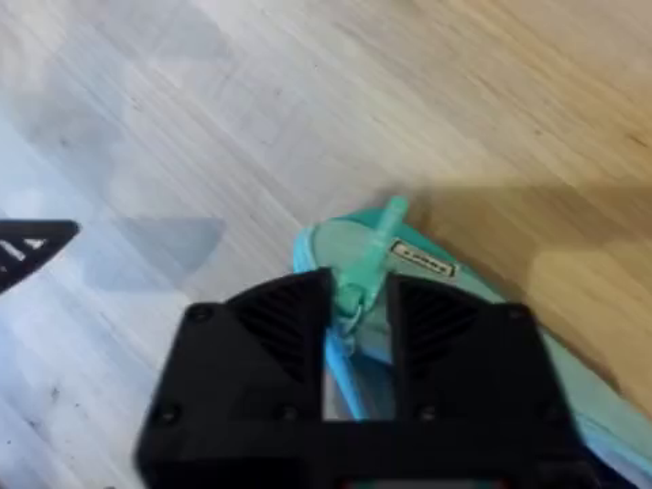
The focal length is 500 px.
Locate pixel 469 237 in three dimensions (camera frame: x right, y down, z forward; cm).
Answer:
(8.0, -0.4, 27.2)

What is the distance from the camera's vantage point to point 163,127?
1.016 ft

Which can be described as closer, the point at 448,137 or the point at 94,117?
the point at 448,137

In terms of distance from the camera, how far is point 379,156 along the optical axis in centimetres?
28.2

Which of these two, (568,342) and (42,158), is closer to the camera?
(568,342)

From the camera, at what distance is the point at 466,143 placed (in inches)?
10.67

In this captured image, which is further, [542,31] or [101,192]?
[101,192]

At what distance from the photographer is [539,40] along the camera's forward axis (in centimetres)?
26.2

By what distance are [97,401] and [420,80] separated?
279 mm

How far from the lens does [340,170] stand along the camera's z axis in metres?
0.287

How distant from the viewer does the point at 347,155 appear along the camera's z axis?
0.286 meters

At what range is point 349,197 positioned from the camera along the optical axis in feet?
0.937

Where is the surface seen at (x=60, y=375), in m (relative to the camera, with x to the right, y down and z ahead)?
(-0.169, 0.084, 0.329)

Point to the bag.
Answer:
(381, 245)

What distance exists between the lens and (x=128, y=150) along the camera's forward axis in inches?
12.40

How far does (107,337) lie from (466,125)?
25.3 cm

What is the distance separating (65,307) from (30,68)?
0.155 meters

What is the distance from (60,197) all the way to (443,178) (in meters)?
0.240
